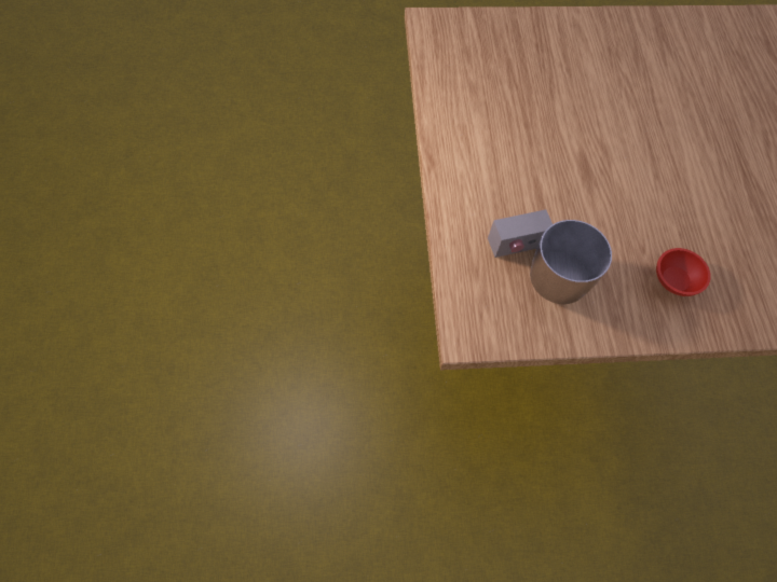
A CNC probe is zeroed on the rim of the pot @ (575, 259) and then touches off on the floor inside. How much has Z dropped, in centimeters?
8.9
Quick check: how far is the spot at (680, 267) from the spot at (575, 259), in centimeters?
18.2
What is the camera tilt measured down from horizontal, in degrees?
63
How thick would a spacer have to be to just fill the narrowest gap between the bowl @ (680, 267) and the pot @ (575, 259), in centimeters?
10.2
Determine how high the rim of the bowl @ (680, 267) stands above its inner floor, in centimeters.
2.8
